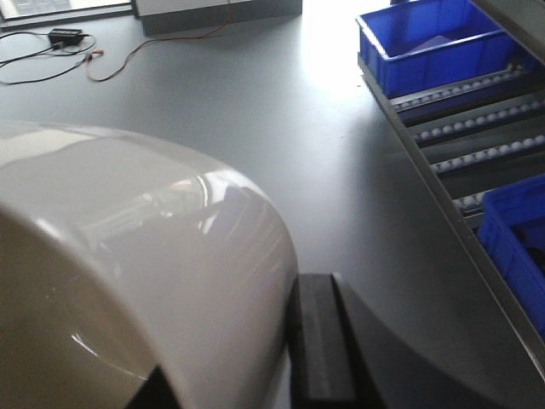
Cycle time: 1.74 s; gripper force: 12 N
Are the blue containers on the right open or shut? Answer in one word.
Open
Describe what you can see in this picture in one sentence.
A large, glossy, pale curved object and a dark gripper part are close to the camera above a smooth grey surface, with blue bins and rows of rollers on the right and thin cables at the top left.
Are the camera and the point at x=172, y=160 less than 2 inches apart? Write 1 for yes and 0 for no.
0
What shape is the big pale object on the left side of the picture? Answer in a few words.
Rounded and curved
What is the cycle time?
The cycle time is 1.74 s.
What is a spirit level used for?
A spirit level is used to check whether a surface is perfectly horizontal or vertical.
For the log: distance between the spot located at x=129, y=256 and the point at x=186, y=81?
82.3 inches
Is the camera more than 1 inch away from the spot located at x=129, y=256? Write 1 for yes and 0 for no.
1
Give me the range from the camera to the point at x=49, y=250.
6.0 inches
